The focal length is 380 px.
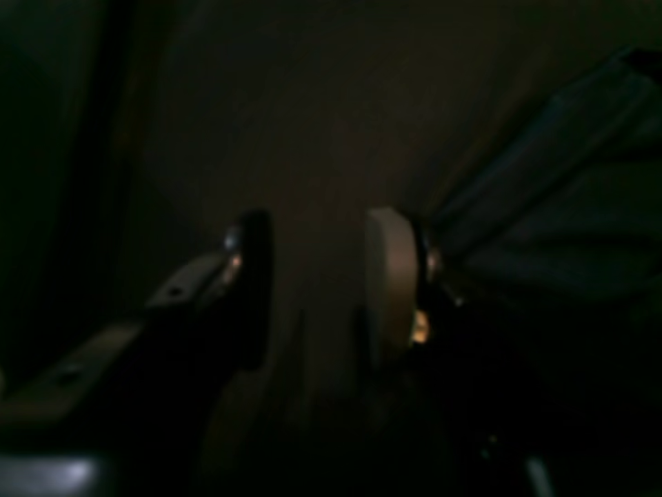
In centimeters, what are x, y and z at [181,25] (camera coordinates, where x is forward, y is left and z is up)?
(24.2, 9.7, 14.4)

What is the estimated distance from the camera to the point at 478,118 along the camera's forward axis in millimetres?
213

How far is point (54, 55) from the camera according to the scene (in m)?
0.244

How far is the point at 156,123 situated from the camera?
0.242 meters

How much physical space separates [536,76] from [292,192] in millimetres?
153

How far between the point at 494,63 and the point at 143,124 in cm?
21.9

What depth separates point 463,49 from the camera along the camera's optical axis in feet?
0.714

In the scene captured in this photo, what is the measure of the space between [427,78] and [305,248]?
4.78 inches

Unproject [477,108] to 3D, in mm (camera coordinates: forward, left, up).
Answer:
(213, -83, 79)

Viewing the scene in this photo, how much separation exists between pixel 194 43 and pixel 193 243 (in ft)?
0.421

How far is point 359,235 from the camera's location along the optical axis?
216mm

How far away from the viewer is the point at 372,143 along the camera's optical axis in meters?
0.219

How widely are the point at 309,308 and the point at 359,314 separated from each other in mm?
30

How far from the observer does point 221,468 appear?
0.743 ft

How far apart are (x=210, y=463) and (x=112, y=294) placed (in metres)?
0.125

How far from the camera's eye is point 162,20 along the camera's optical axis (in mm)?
244

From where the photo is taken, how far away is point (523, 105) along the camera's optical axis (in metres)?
0.211

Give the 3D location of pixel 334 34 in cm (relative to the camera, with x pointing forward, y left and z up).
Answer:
(22.9, -0.2, 13.0)
